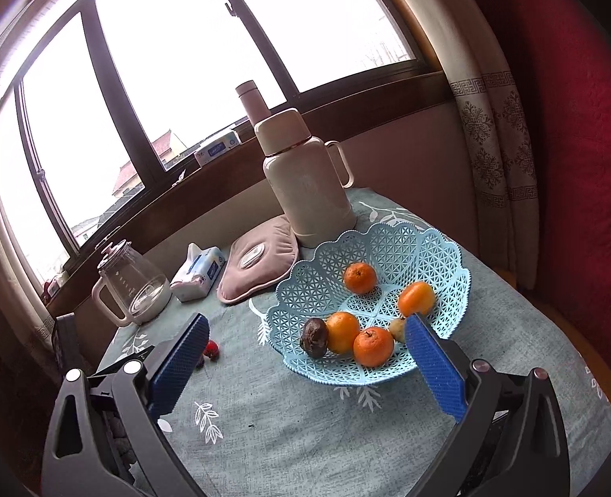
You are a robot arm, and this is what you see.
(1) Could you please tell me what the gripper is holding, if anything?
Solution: It isn't holding anything.
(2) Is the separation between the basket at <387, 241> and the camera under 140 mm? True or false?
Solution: false
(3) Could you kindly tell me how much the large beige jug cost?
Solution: Sorry, I can't tell from the photo.
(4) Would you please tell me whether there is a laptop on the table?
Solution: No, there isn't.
